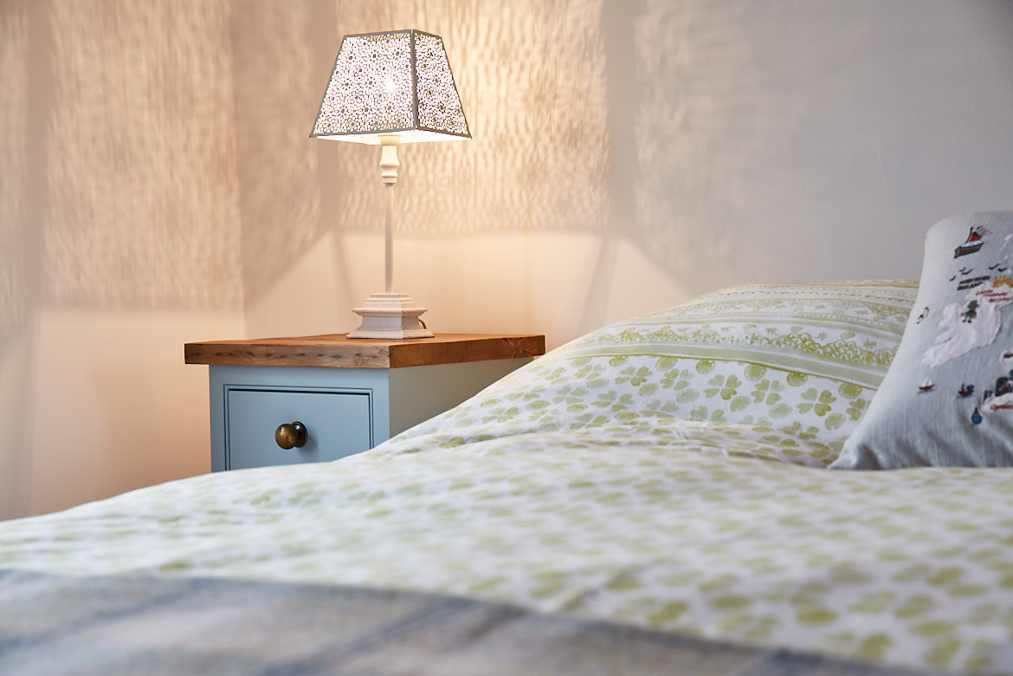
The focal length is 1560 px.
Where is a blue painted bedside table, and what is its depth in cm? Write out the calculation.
Location: (338, 391)
Edge pixels: (210, 412), (542, 352)
Size in the image = √((542 - 210)² + (412 - 352)²) = 337 px
Real size ≈ 48.4 cm
Distance from the camera = focal length · real size / size in the image = 1560 · 48.4 / 337 = 224.0 cm
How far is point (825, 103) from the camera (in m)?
2.21
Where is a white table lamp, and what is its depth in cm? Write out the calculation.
Location: (389, 118)
Edge pixels: (389, 336), (392, 33)
Size in the image = √((392 - 389)² + (336 - 33)²) = 303 px
Real size ≈ 44.8 cm
Distance from the camera = focal length · real size / size in the image = 1560 · 44.8 / 303 = 230.7 cm
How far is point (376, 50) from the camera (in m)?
2.30
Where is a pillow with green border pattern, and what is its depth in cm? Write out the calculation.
Location: (709, 369)
Edge pixels: (405, 434), (900, 341)
Size in the image = √((900 - 405)² + (434 - 341)²) = 504 px
Real size ≈ 56.7 cm
Distance from the camera = focal length · real size / size in the image = 1560 · 56.7 / 504 = 175.5 cm
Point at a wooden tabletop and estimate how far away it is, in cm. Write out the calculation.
Location: (363, 352)
Edge pixels: (183, 354), (542, 346)
Size in the image = √((542 - 183)² + (354 - 346)²) = 359 px
Real size ≈ 51.6 cm
Distance from the camera = focal length · real size / size in the image = 1560 · 51.6 / 359 = 224.2 cm
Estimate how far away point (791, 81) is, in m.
2.24
